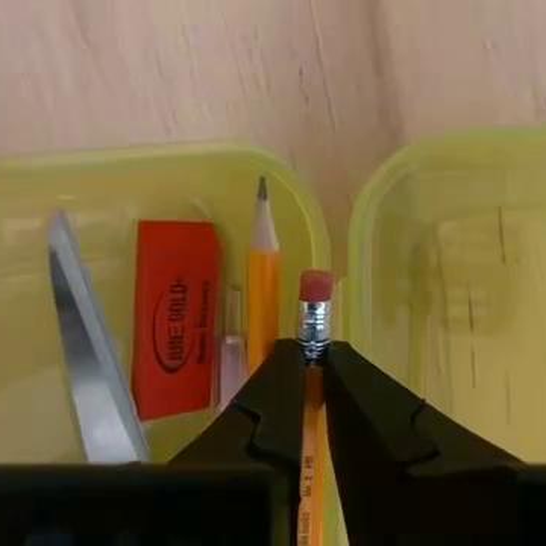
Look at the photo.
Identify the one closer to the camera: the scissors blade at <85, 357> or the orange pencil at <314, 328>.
the orange pencil
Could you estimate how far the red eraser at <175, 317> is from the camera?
13.1 cm
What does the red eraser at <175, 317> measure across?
2.2 cm
